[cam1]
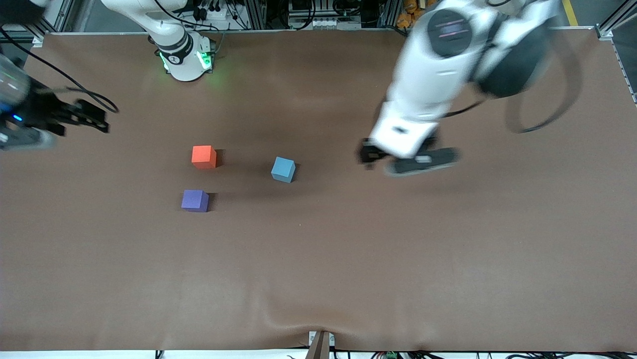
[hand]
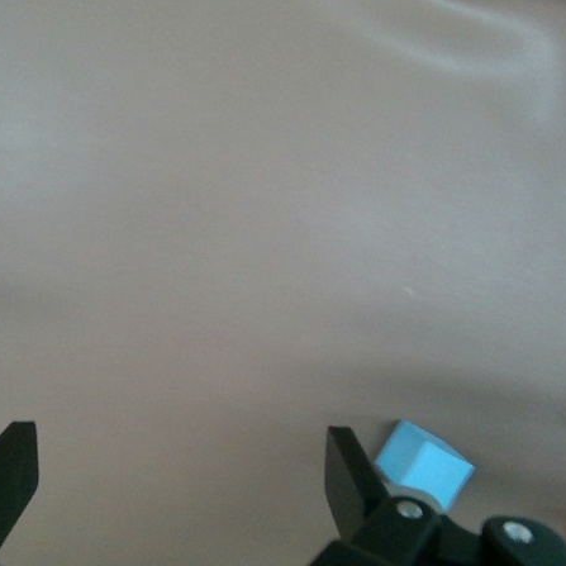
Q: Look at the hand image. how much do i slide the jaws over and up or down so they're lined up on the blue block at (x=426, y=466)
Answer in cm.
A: right 23.4 cm, then down 17.7 cm
